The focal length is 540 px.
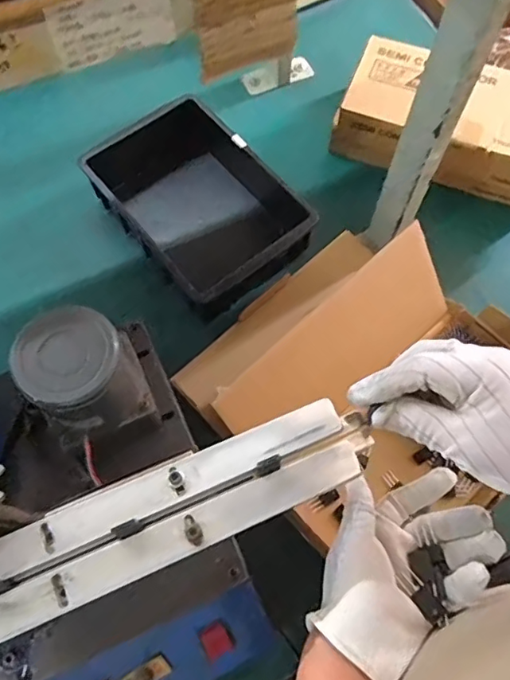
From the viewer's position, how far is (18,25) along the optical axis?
339 mm

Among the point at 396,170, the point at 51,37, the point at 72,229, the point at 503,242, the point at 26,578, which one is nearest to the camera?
the point at 26,578

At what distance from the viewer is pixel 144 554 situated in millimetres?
326

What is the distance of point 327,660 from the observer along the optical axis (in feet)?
1.123

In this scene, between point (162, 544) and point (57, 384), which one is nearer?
point (162, 544)

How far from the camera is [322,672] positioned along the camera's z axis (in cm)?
33.7

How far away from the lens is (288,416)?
0.358m

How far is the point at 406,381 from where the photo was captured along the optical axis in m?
0.330

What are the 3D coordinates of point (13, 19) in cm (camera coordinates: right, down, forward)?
(-15.1, -20.0, 33.4)

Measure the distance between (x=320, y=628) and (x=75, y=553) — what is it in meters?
0.166

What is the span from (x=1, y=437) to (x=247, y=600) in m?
0.291

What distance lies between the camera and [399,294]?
670 millimetres

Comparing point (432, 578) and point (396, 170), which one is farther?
point (396, 170)

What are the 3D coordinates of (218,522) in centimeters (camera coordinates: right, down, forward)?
(-2.3, 11.3, 33.2)

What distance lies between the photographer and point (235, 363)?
696mm

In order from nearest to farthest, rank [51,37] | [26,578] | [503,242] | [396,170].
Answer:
[26,578]
[51,37]
[396,170]
[503,242]

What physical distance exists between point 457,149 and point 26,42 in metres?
0.574

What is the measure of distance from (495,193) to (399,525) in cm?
56.5

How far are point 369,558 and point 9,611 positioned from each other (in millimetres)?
233

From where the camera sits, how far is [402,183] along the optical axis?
678mm

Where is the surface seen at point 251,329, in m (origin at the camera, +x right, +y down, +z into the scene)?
(-0.005, -0.014, 0.702)

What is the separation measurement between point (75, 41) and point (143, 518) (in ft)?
1.054

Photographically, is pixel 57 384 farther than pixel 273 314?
No
